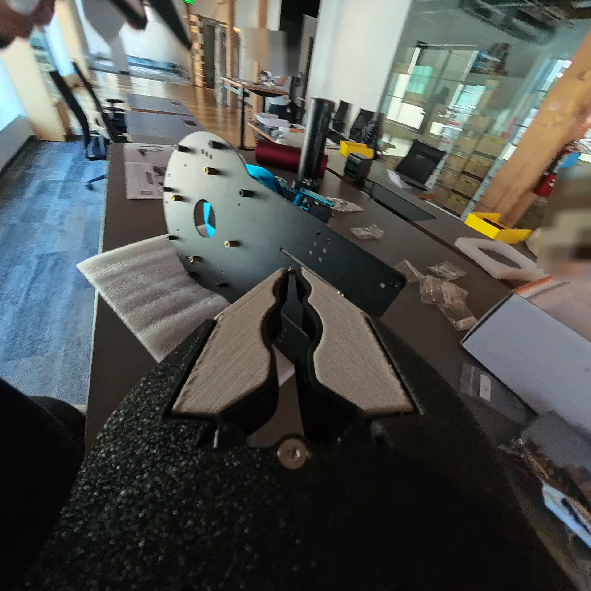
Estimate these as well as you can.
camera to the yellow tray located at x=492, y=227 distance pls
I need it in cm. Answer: 138.0 cm
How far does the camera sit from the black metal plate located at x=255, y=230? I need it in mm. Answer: 225 mm
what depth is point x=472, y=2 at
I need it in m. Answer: 3.294 m
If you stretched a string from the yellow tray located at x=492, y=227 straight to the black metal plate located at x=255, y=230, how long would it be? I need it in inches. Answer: 65.0 in
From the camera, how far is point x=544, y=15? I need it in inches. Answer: 113.1 in
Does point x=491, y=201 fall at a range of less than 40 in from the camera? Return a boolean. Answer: False
